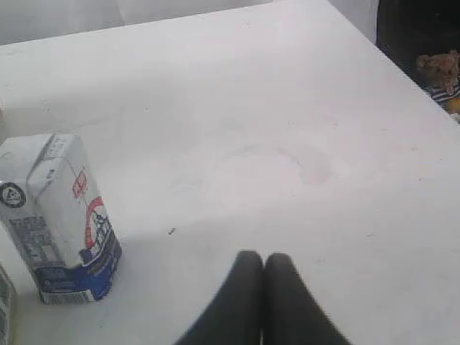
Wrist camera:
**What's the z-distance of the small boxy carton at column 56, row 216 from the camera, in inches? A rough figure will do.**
It's about 10 inches away.

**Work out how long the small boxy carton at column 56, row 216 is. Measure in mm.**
Around 112 millimeters long.

